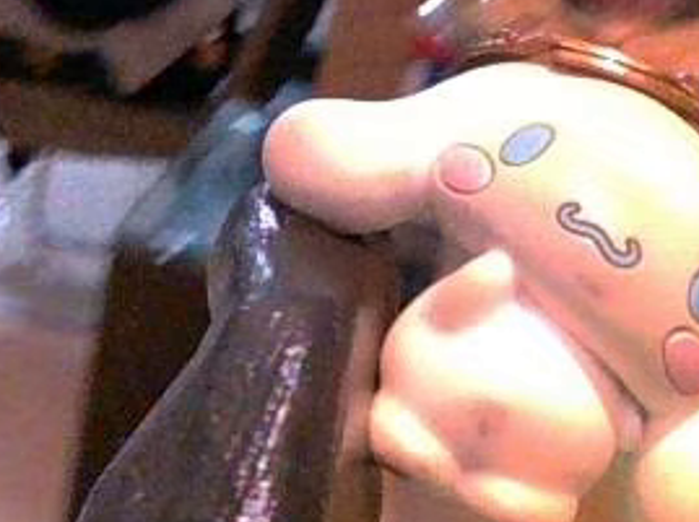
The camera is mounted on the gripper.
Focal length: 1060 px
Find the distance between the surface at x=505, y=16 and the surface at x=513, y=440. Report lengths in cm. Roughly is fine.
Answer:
57 cm
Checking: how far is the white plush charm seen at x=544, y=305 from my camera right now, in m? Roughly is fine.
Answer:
0.08 m
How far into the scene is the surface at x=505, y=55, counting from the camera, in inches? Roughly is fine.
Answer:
4 in
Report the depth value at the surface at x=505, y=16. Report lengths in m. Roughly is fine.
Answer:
0.62 m
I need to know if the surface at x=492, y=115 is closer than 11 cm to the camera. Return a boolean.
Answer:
true
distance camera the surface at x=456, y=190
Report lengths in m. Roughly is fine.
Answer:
0.08 m
